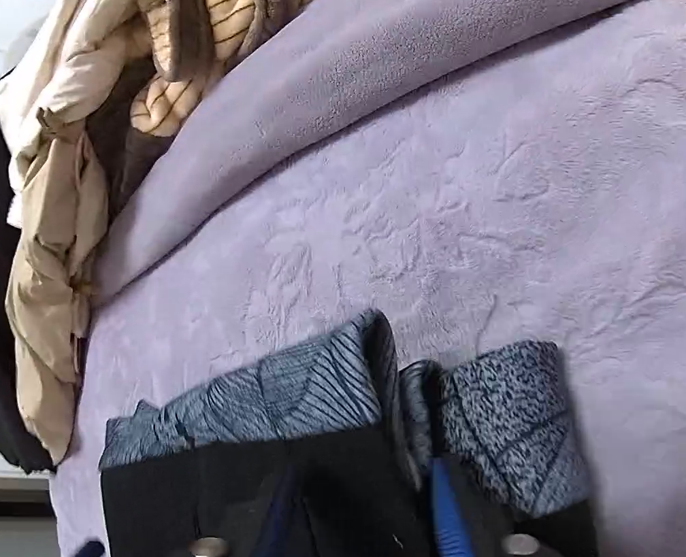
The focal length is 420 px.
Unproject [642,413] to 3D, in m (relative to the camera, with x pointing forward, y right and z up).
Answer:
(0.111, 0.102, -0.041)

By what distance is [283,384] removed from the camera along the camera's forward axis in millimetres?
141

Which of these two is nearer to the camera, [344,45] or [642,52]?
[642,52]

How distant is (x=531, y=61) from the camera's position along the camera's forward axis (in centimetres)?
15.8

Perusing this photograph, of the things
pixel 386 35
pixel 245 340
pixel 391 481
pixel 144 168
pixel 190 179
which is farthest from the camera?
pixel 144 168

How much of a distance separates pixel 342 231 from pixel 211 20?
26.2 centimetres

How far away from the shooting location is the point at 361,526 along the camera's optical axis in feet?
0.355

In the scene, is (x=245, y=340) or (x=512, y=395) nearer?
(x=512, y=395)

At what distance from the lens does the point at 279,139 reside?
0.242m

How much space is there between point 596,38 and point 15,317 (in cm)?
55.0

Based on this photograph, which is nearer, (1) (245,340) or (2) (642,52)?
(2) (642,52)

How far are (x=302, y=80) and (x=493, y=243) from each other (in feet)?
0.478

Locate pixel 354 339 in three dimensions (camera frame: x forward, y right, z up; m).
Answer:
(0.128, 0.004, -0.019)

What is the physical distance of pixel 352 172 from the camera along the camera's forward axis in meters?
0.212

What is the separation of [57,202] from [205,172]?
17.5 cm

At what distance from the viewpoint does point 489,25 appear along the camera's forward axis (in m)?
0.163

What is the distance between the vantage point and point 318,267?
204 mm

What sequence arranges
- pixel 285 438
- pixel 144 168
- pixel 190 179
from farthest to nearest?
pixel 144 168
pixel 190 179
pixel 285 438

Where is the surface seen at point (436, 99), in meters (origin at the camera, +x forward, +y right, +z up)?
(0.192, 0.044, 0.091)

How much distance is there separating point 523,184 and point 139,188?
0.368 metres

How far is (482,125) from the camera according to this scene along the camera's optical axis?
0.164m

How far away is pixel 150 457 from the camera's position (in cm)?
18.4

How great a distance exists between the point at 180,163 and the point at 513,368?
0.971 feet
